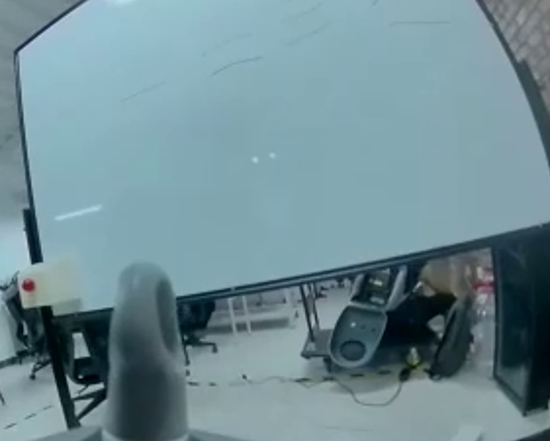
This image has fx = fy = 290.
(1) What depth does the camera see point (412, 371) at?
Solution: 175.8 centimeters
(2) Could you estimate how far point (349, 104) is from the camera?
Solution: 57.7 centimeters
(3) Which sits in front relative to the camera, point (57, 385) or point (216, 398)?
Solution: Point (57, 385)
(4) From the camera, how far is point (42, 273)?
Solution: 48.1 centimeters
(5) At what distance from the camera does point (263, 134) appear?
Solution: 57.9 centimeters
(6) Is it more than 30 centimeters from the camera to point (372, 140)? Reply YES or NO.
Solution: YES
